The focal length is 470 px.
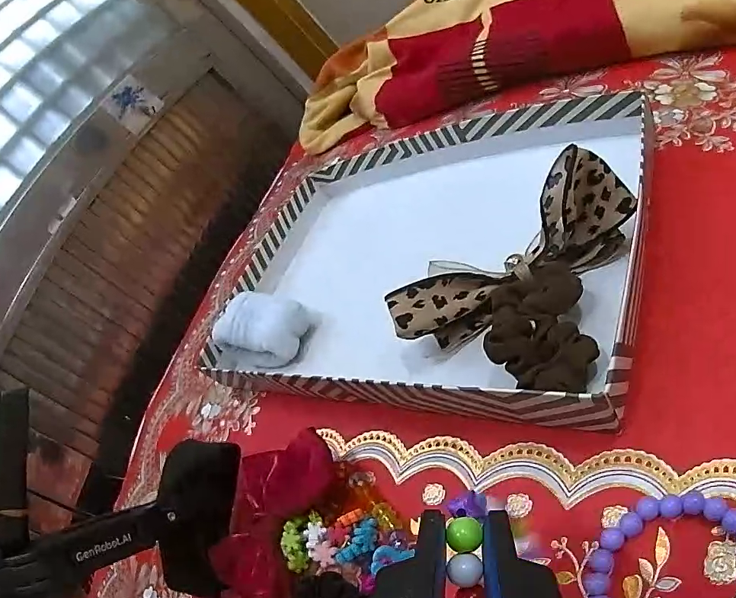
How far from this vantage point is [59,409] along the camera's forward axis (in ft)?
1.688

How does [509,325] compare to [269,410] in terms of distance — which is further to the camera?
[269,410]

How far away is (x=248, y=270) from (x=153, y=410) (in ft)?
0.700

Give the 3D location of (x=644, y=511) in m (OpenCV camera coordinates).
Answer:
(0.102, 0.076, 0.139)

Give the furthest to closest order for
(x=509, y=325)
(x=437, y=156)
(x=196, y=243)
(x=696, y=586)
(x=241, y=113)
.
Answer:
(x=241, y=113) → (x=196, y=243) → (x=437, y=156) → (x=509, y=325) → (x=696, y=586)

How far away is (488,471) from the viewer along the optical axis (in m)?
0.198

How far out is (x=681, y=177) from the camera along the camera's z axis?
9.17 inches

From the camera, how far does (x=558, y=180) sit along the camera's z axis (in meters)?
0.214

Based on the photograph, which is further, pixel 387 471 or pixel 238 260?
pixel 238 260

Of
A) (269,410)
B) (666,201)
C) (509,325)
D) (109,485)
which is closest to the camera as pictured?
(509,325)

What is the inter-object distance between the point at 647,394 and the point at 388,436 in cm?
13.8

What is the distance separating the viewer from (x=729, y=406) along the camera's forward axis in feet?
0.474

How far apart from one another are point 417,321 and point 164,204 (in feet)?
1.878

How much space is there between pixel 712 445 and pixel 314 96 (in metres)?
0.617

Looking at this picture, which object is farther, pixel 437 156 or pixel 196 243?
pixel 196 243

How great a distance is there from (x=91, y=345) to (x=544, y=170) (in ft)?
1.899

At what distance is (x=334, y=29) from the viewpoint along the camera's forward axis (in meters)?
0.852

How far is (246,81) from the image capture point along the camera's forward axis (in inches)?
30.88

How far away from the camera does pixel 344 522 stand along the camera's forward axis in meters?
0.214

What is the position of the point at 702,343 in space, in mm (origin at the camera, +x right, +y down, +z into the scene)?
(145, 13, 168)

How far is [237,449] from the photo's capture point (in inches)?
11.16

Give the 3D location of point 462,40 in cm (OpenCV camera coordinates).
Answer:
(8.6, -28.5, 44.8)

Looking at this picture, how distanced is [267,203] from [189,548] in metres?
0.478
